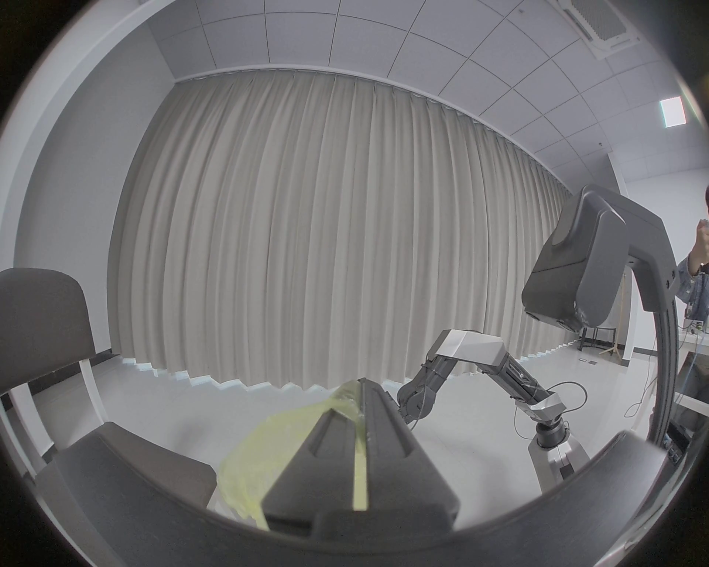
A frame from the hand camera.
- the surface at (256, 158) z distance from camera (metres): 1.17
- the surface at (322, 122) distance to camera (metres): 1.26
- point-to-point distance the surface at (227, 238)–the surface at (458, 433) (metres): 1.89
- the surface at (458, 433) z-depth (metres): 0.82
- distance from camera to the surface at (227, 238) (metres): 1.14
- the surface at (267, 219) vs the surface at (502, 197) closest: surface at (267, 219)
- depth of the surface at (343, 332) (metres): 1.30
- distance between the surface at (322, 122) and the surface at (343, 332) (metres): 1.68
